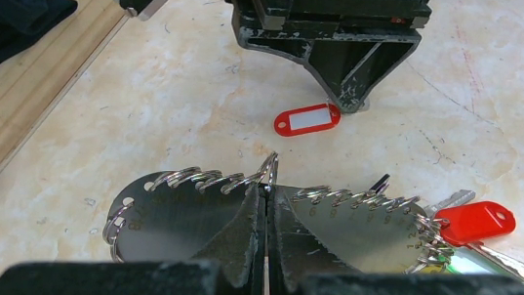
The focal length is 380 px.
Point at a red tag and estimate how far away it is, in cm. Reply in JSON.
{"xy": [314, 118], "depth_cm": 27.8}
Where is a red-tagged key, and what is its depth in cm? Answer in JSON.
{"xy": [477, 221], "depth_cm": 20.7}
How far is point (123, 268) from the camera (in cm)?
3.4
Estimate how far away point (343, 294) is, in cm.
3.2
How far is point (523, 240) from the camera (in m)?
0.21
